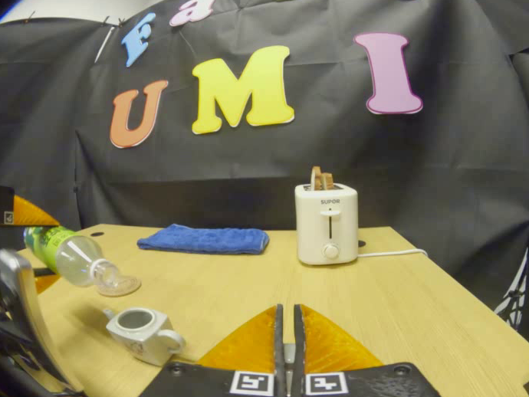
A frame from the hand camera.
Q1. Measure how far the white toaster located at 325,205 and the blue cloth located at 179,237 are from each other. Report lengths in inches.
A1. 16.2 inches

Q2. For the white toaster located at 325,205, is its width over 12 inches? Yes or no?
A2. No

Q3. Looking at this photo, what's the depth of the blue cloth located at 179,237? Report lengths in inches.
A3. 23.8 inches

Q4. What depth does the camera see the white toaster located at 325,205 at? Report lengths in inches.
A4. 17.6 inches

